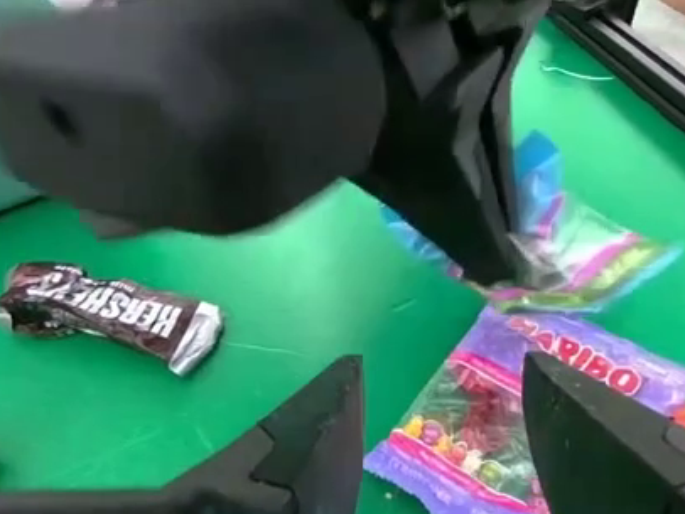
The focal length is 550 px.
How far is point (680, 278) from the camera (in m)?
0.221
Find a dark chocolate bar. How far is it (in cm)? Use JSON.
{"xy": [110, 312], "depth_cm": 19.3}
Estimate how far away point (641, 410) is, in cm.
7.9
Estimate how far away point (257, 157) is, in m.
0.076
